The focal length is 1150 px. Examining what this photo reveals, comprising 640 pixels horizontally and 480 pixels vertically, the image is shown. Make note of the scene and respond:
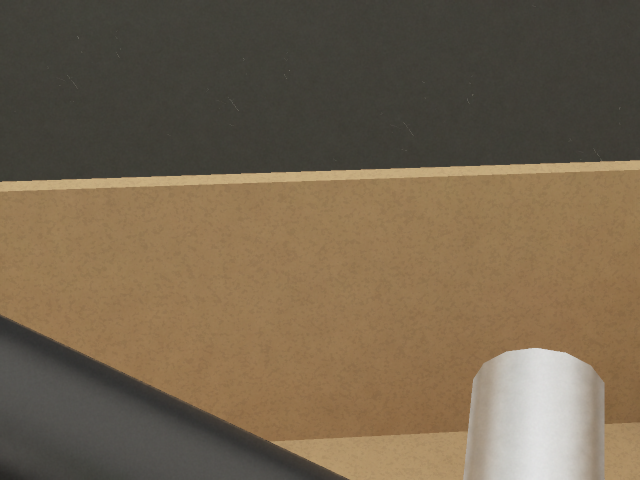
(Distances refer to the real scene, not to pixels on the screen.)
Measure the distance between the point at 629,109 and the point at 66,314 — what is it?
1.397 feet

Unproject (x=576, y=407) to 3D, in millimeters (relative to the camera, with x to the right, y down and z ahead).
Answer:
(49, 32, 219)

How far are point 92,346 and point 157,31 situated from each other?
440 millimetres

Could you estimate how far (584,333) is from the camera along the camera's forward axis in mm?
274

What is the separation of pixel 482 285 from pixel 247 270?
2.13 inches

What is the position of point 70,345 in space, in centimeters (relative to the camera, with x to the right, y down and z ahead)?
(-5.7, 2.4, 26.3)

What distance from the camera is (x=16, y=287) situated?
254 millimetres

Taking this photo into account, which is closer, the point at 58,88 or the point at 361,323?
the point at 361,323

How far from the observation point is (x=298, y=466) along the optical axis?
181mm

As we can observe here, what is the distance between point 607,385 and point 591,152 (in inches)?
14.40

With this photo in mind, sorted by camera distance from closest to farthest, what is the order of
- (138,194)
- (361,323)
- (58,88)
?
1. (138,194)
2. (361,323)
3. (58,88)

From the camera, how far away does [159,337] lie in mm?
264

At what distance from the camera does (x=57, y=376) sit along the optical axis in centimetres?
16.7

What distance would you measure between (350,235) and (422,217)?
0.054ft

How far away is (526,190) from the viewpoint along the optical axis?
0.252m

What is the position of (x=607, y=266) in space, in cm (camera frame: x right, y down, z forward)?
(6.6, 0.6, 26.5)

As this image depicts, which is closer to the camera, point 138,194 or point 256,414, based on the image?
point 138,194

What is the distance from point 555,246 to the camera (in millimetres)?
261

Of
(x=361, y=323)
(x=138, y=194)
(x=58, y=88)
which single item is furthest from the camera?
(x=58, y=88)

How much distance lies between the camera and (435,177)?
24.9 centimetres

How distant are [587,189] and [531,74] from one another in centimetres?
37.7

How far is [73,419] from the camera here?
16.5cm
